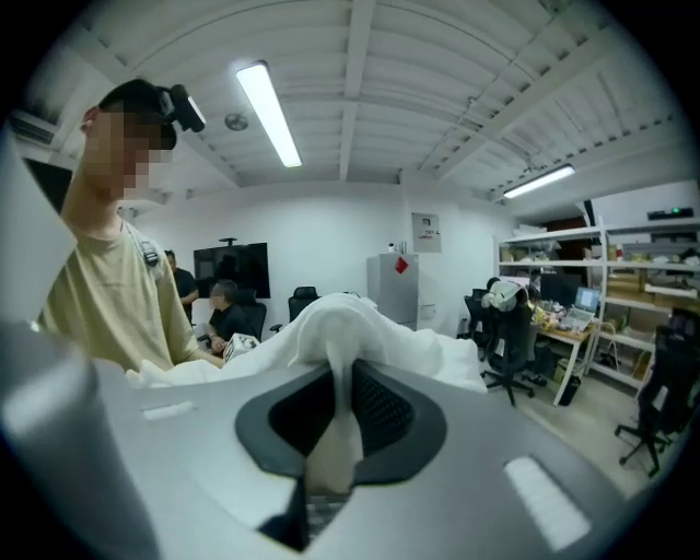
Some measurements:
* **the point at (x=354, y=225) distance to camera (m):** 2.10
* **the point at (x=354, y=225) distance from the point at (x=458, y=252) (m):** 1.59
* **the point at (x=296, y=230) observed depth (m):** 2.03
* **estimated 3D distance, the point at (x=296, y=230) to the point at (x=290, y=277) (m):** 0.62
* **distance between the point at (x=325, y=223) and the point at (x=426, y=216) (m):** 1.43
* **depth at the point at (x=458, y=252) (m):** 2.18
